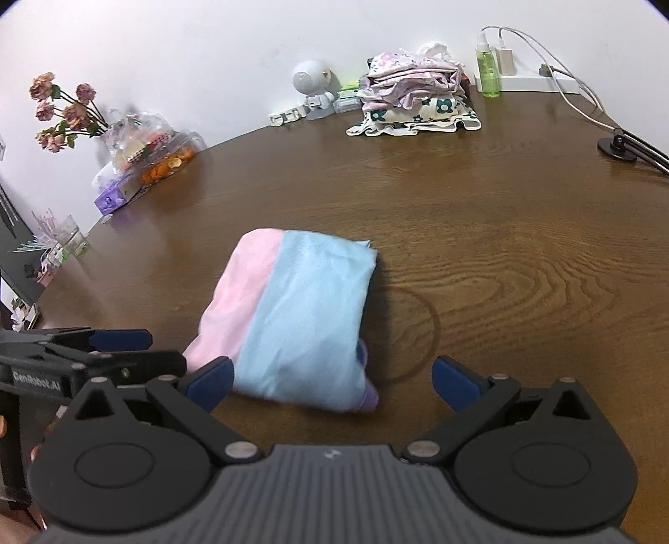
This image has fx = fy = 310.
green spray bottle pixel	(487, 67)
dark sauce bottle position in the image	Not found
